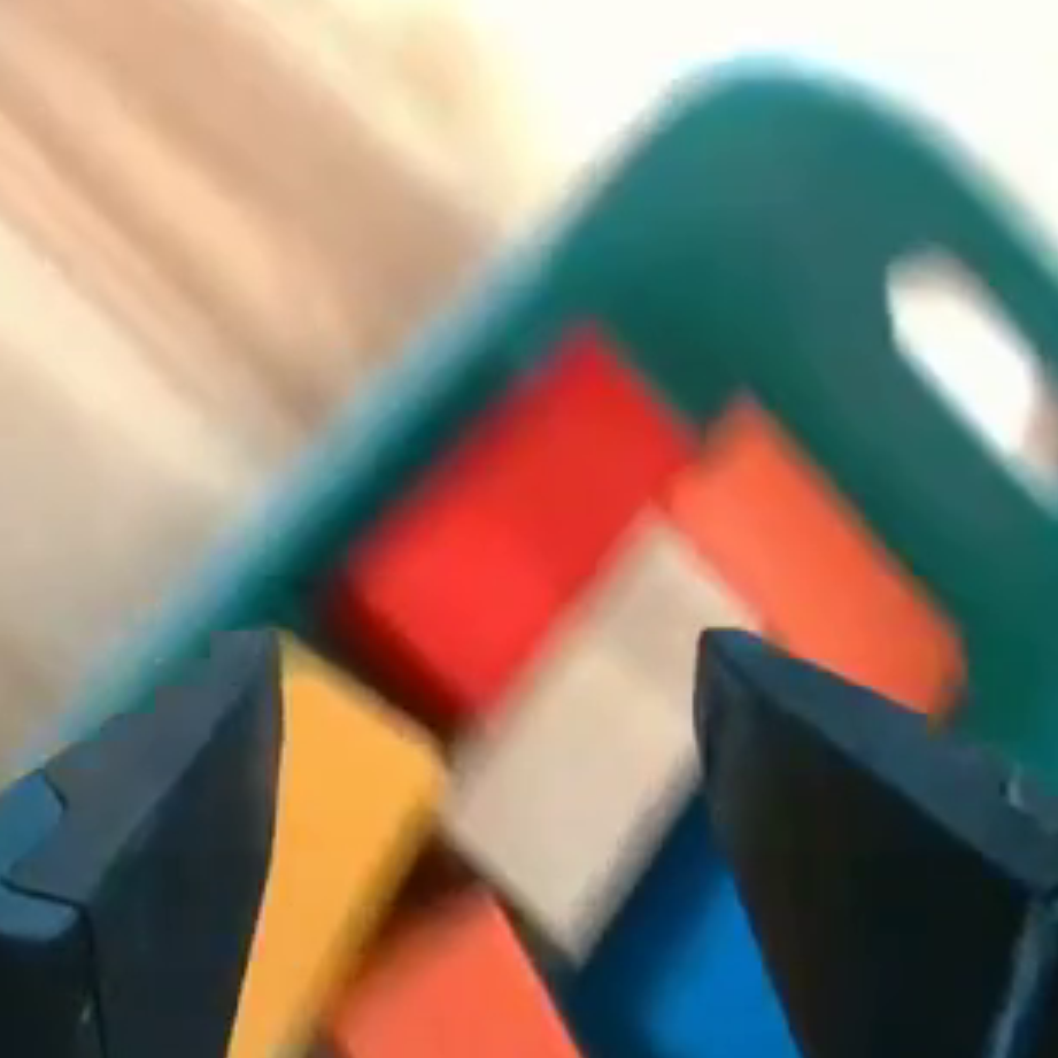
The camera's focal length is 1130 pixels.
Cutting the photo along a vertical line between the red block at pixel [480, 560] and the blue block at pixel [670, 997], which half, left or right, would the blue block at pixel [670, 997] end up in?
right
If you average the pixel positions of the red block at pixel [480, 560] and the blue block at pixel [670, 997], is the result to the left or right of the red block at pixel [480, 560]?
right
